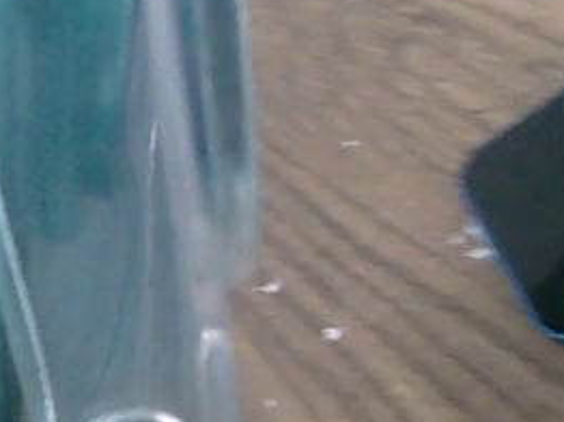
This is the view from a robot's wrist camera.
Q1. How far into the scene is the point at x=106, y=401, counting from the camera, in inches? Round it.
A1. 2in from the camera.

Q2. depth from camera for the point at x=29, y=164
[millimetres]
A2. The camera is 57mm from the point at x=29, y=164.

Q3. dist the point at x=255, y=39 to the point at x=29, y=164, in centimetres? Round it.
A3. About 31cm, straight-line.

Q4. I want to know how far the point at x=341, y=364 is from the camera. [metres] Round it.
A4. I'd say 0.26m.

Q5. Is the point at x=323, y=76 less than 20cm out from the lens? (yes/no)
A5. no

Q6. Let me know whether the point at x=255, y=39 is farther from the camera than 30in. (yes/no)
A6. no

